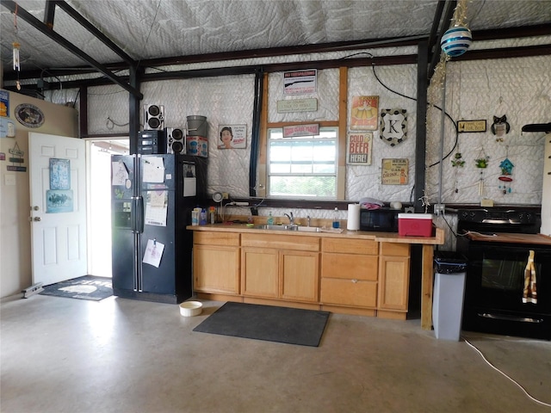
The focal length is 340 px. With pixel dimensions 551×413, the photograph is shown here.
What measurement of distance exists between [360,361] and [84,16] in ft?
14.4

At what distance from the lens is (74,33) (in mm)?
4012

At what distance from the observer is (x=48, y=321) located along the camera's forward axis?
350cm

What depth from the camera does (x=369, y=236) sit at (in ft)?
11.5

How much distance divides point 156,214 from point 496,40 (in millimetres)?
4350

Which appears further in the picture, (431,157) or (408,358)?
(431,157)

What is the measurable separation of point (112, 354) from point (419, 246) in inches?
134

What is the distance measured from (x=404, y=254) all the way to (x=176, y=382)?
7.94 feet

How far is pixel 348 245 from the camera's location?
3.62 metres

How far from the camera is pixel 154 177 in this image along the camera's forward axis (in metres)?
4.03

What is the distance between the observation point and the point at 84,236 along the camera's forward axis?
16.7 feet

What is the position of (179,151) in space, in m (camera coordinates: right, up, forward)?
(-1.23, 0.71, 4.32)

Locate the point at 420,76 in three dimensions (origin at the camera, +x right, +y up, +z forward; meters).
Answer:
(1.64, 1.47, 3.79)

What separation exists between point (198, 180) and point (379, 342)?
288 centimetres

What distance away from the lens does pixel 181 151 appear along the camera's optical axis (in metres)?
4.34

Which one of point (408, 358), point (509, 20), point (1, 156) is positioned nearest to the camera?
point (408, 358)

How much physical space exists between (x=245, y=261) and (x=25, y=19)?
10.3 feet

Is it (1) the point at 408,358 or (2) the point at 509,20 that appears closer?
(1) the point at 408,358

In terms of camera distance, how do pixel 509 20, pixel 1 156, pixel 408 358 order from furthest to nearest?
1. pixel 1 156
2. pixel 509 20
3. pixel 408 358

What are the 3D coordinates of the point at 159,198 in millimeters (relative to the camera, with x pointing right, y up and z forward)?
(-1390, 98, 4031)

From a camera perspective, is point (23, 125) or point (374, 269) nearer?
point (374, 269)

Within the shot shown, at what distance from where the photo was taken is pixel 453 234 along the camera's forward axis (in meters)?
3.92

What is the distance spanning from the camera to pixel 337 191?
166 inches
